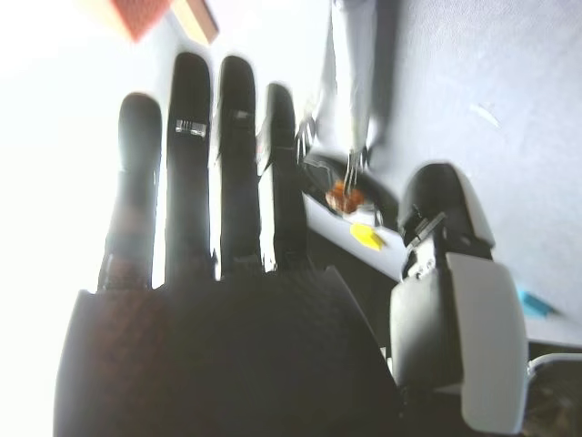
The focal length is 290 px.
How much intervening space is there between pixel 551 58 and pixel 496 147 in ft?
0.226

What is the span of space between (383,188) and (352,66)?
0.166 meters

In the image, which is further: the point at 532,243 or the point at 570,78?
the point at 532,243

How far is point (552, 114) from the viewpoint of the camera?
13.9cm

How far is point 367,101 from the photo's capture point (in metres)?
0.215

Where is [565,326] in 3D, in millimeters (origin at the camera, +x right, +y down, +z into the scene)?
(348, 117, 348)

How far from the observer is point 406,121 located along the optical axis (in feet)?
0.694

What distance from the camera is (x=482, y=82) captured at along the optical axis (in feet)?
0.489

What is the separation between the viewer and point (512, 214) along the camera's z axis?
0.746ft

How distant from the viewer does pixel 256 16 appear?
0.204 m

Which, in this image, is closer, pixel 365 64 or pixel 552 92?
pixel 552 92

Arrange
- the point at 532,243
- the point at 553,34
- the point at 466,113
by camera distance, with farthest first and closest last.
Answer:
1. the point at 532,243
2. the point at 466,113
3. the point at 553,34

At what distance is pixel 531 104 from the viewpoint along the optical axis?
0.142m

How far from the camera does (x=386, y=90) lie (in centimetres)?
19.6

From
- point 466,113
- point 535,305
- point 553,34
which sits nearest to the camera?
point 553,34

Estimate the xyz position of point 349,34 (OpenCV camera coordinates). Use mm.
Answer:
(34, -119, 167)

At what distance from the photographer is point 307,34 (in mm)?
190

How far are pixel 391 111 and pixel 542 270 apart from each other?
0.222m

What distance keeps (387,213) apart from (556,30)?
27.7 centimetres

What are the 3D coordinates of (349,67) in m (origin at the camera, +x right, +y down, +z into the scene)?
(0.037, -0.108, 0.185)

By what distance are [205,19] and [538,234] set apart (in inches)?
12.87

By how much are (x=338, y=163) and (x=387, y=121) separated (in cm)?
10.6

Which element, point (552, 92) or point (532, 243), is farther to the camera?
point (532, 243)
